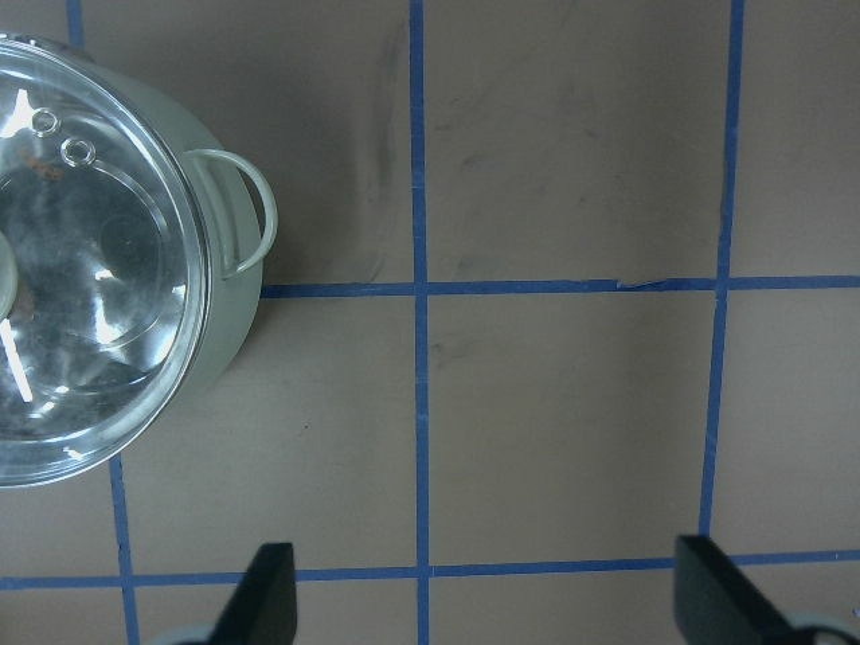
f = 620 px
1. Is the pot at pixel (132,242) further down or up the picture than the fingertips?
In the picture, the pot at pixel (132,242) appears further up.
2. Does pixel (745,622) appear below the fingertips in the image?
Yes.
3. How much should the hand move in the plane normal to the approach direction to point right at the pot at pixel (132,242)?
It's 21.9 cm left and 8.8 cm up in the gripper's frame.
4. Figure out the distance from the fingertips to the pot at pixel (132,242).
That's about 36.2 cm.
